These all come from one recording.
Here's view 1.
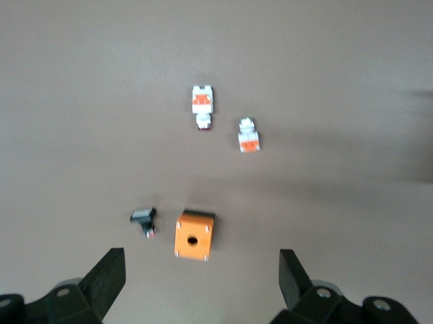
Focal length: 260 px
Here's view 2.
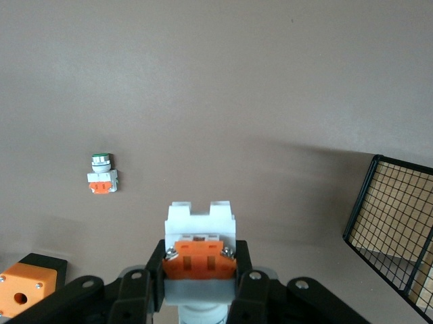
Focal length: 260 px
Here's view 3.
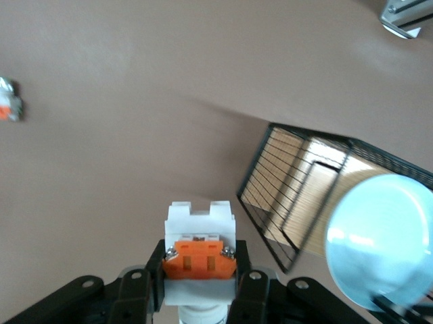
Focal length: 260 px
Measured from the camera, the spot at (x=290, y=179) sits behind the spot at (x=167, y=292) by 21.6 cm.
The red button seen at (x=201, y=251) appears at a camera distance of 13.2 cm.
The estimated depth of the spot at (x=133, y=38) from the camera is 42.9 cm.
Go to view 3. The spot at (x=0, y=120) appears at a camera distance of 43.3 cm.
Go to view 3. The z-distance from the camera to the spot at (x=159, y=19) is 42.8 cm.
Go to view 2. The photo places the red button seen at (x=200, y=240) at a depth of 13.7 cm.
